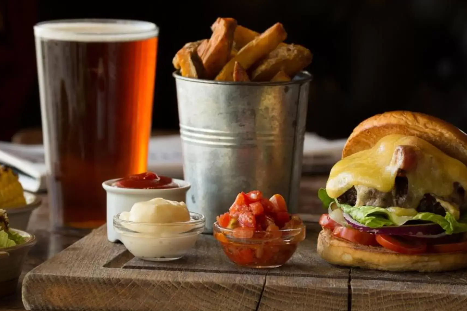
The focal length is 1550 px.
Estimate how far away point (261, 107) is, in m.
1.03
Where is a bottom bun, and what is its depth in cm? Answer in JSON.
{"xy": [390, 257], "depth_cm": 93.6}
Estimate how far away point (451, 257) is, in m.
0.94
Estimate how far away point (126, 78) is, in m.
1.12
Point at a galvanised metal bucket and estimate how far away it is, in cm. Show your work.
Location: (241, 139)
Edge pixels: (187, 204), (303, 71)
Size in pixels = sqrt((303 - 187)^2 + (204 - 71)^2) = 176 px
True size: about 11.9 cm
Distance = focal length * true size / size in pixels = 1550 * 11.9 / 176 = 104.8 cm
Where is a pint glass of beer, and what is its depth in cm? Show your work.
Location: (94, 109)
Edge pixels: (79, 228), (103, 20)
Size in pixels = sqrt((103 - 79)^2 + (228 - 20)^2) = 209 px
True size: about 15.2 cm
Distance = focal length * true size / size in pixels = 1550 * 15.2 / 209 = 112.7 cm
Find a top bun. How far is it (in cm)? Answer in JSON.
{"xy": [449, 147], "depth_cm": 97.6}
